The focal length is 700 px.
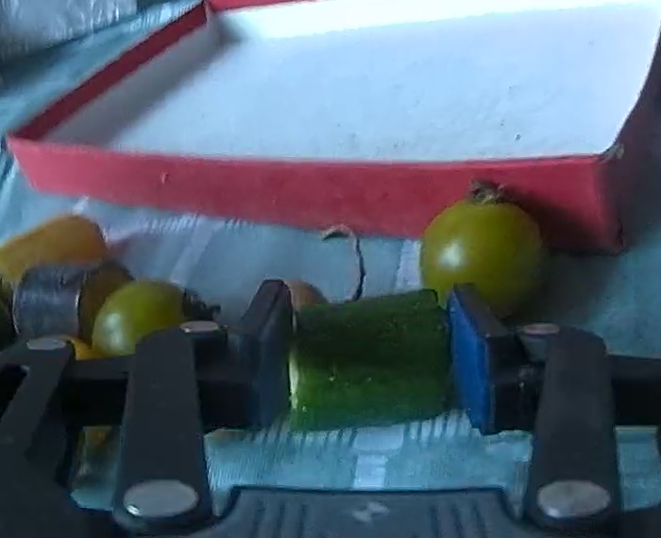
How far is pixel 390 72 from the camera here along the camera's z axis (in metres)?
0.339

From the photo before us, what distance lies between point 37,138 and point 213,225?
155 millimetres

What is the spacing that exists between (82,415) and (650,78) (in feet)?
0.634

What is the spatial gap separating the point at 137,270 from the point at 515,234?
0.165 meters

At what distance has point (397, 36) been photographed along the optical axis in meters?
0.370

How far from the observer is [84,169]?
0.317 metres

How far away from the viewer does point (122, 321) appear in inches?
8.18

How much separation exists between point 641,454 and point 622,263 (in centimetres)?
7.9

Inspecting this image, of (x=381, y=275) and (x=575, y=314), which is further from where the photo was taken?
(x=381, y=275)

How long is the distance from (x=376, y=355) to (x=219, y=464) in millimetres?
72

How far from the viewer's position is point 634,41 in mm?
281

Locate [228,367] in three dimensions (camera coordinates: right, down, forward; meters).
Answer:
(-0.014, 0.014, 0.098)

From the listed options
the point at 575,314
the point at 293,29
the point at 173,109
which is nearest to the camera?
the point at 575,314

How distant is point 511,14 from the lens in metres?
0.343

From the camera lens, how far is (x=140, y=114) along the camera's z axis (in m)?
0.409

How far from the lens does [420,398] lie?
140 mm

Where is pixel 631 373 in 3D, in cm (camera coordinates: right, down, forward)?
(4.0, 1.5, 8.8)

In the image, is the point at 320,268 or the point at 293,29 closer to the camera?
the point at 320,268

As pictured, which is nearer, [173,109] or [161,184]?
[161,184]

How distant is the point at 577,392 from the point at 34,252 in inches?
9.47

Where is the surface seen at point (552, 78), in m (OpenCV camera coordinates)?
(0.095, -0.079, 0.282)

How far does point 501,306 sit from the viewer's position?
0.176 m

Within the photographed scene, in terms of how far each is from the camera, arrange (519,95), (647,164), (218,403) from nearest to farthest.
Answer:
1. (218,403)
2. (647,164)
3. (519,95)
